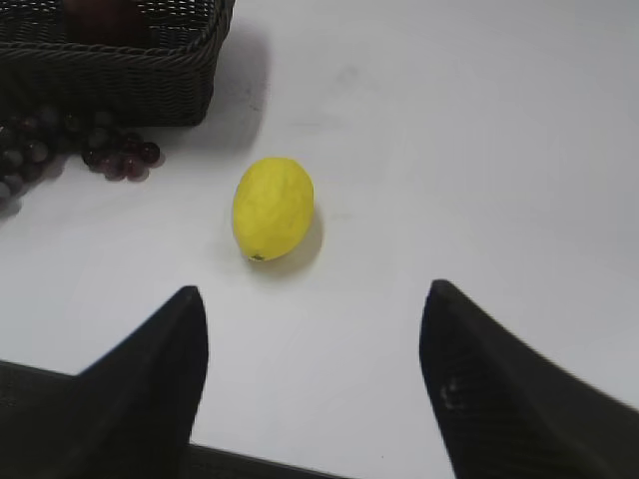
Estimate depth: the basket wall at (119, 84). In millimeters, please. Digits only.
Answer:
385
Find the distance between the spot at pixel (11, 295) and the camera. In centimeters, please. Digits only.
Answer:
36
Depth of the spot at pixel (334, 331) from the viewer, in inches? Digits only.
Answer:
14
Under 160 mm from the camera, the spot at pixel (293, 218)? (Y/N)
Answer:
N
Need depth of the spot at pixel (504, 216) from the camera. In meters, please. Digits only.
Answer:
0.41
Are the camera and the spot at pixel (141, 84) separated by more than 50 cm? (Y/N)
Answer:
N
